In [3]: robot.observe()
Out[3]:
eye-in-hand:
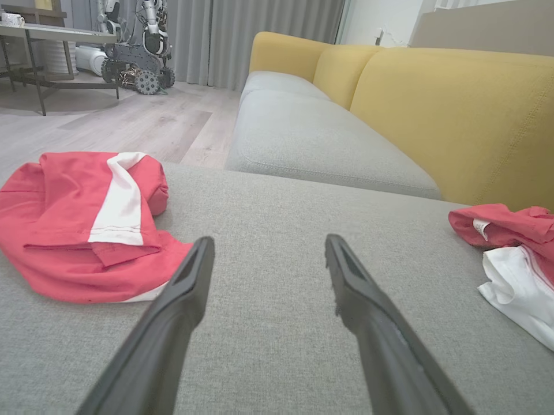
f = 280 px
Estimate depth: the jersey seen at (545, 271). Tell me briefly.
The depth is 30 centimetres.
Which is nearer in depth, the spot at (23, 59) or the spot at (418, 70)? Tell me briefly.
The spot at (418, 70) sits closer.
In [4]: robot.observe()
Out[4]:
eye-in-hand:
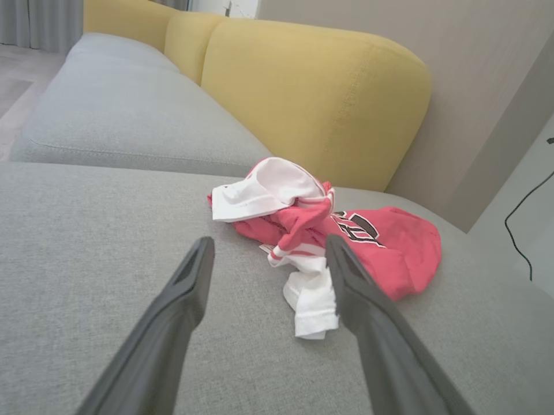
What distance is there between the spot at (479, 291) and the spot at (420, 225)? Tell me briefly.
They're about 12 centimetres apart.
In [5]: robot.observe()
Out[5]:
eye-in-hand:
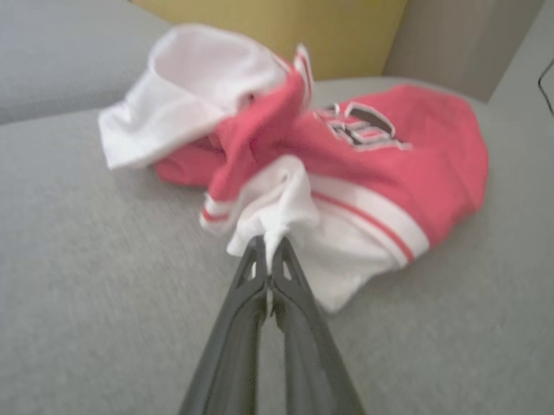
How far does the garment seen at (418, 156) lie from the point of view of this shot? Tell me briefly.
I'd estimate 18 centimetres.
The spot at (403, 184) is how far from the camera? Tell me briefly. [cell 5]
The spot at (403, 184) sits about 14 centimetres away.
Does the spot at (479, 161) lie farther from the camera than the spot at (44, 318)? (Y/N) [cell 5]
Y
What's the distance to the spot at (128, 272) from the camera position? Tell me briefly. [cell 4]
About 22 centimetres.
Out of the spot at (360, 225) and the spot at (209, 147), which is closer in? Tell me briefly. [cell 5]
The spot at (360, 225) is in front.
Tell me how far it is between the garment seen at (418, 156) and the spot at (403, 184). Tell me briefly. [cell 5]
It comes to 5 centimetres.
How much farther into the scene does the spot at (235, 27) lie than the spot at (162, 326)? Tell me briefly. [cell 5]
Looks like 50 centimetres.
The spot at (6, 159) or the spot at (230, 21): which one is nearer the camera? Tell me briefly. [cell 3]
It's the spot at (6, 159).
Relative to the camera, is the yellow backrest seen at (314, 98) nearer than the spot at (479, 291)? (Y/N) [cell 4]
N
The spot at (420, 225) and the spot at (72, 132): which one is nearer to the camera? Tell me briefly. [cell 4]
The spot at (420, 225) is closer.
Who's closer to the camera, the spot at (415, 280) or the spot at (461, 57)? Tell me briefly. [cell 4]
the spot at (415, 280)
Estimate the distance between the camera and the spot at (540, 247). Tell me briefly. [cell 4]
The depth is 77 centimetres.
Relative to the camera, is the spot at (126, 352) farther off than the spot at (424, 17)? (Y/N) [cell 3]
N
